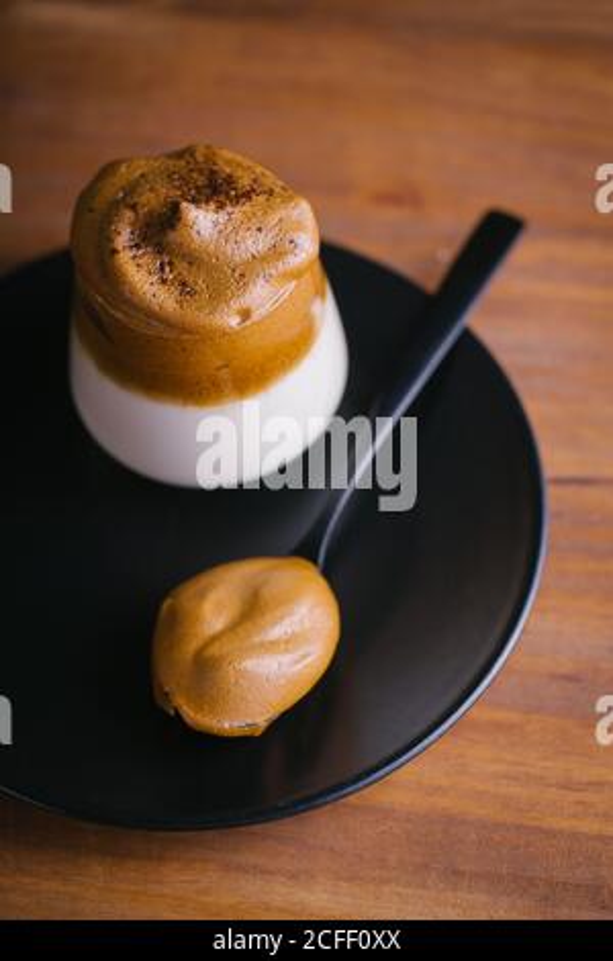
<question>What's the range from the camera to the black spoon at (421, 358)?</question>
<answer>Approximately 46.6cm</answer>
